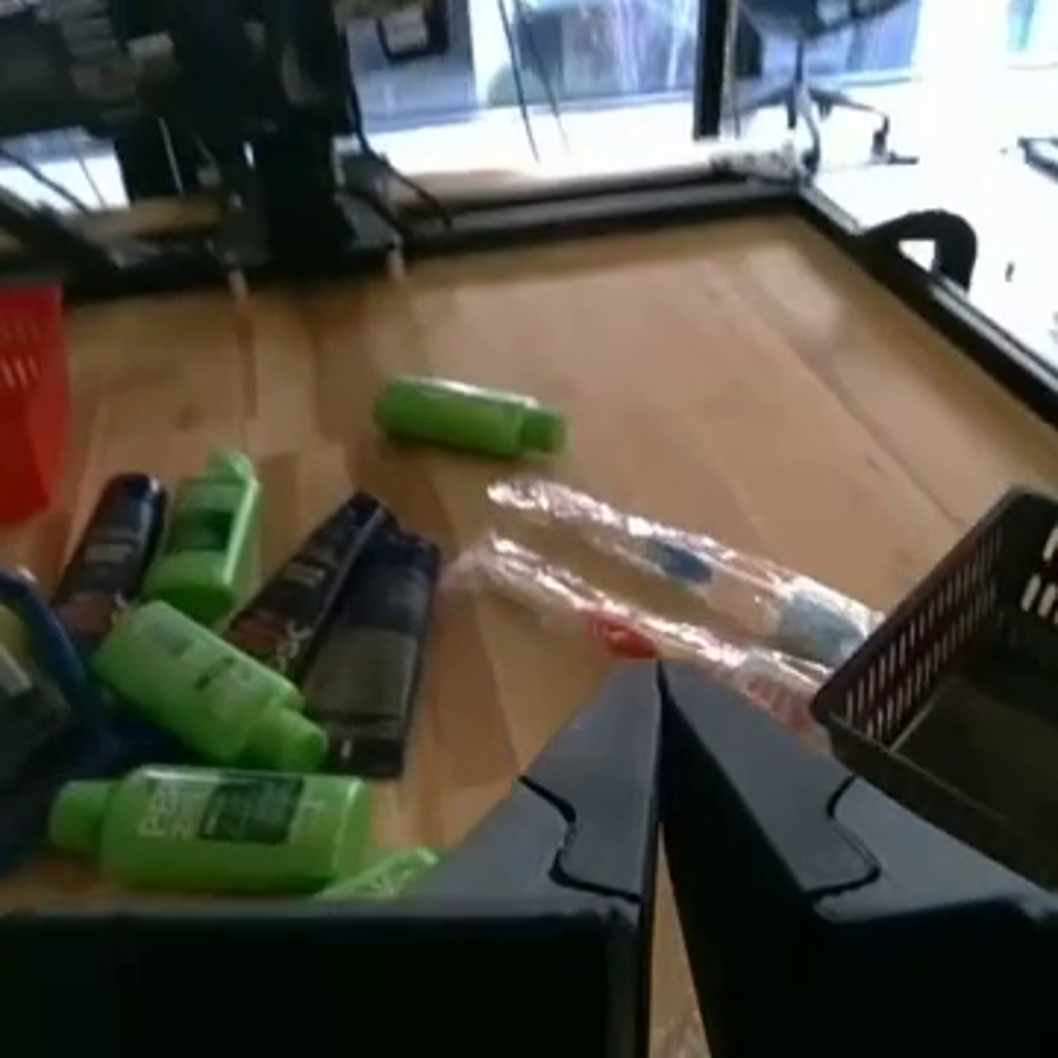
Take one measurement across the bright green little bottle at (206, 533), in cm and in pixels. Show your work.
Actual size: about 4.1 cm
Endpoints: (168, 520), (257, 550)
Size in pixels = sqrt((257 - 168)^2 + (550 - 520)^2) = 94 px
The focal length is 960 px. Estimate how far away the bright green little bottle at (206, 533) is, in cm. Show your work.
Depth = focal length * actual size / size in pixels = 960 * 4.1 / 94 = 41.9 cm
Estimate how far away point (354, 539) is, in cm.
40.2
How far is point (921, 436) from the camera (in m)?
0.50
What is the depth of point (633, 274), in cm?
65.9
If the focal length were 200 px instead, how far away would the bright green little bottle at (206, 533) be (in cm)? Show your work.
Depth = focal length * actual size / size in pixels = 200 * 4.1 / 94 = 8.7 cm
